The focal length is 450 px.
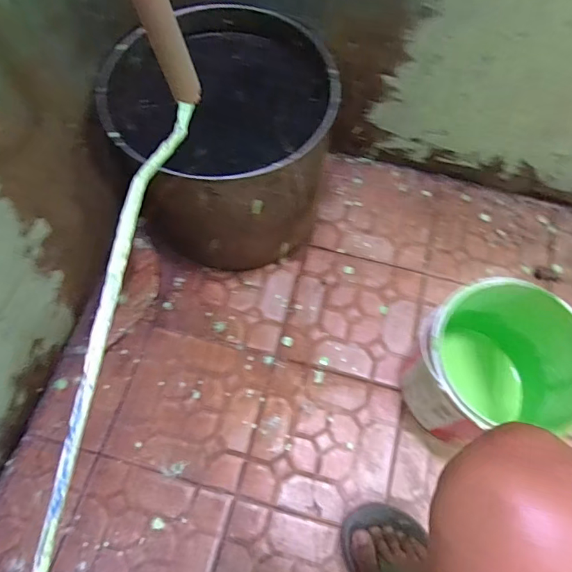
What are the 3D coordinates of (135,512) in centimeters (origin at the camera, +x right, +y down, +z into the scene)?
(-20.1, 30.4, 60.2)

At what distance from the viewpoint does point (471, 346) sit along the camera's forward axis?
0.67 meters

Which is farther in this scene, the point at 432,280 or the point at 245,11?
the point at 432,280

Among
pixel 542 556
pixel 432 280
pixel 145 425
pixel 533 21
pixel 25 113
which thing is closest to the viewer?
pixel 542 556

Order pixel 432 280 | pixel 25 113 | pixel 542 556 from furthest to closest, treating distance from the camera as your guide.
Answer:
pixel 432 280 → pixel 25 113 → pixel 542 556

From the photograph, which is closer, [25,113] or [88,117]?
[25,113]

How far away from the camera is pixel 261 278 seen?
746 mm

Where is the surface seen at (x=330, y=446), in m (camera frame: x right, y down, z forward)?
(0.064, 0.230, 0.640)

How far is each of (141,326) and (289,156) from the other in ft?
1.19

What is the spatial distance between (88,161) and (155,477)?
442mm

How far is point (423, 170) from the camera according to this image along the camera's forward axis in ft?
2.75

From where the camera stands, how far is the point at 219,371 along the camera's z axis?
2.242 ft

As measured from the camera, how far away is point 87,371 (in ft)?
0.76

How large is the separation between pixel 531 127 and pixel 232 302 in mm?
539

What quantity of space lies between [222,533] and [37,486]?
0.859 feet

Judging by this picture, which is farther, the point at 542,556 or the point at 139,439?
the point at 139,439

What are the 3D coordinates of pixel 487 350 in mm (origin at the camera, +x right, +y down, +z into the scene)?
(299, 96, 666)

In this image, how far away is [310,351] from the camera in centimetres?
69.6

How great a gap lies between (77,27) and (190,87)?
299mm

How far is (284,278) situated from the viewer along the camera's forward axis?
74.2 cm

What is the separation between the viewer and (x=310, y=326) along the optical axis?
2.332 feet

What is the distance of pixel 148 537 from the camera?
1.937 ft

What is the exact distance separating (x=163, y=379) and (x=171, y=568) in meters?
0.25
